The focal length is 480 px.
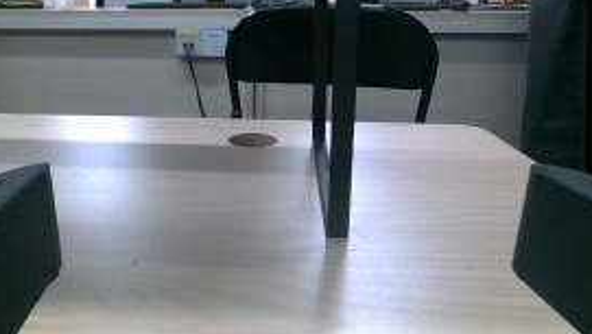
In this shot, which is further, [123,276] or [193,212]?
[193,212]

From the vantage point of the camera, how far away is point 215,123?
54.2cm

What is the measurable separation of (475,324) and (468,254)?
69 millimetres

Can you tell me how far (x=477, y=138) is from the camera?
540mm

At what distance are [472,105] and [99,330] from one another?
56.30 inches

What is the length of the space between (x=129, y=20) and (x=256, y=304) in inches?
51.38

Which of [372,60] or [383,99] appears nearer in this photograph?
[372,60]

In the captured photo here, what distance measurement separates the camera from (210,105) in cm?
142.9

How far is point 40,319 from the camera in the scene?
7.93 inches

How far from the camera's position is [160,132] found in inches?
19.56

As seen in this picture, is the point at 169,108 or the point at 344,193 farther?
the point at 169,108

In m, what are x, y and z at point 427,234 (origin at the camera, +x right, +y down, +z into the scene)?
(0.081, 0.042, 0.309)

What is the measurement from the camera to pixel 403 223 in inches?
12.74

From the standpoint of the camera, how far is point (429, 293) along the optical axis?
247mm

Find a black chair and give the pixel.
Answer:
(389, 51)

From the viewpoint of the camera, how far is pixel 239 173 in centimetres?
39.6

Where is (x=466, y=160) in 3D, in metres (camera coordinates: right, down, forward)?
(0.157, -0.007, 0.463)

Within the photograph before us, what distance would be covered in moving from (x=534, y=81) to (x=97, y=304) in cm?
131.2
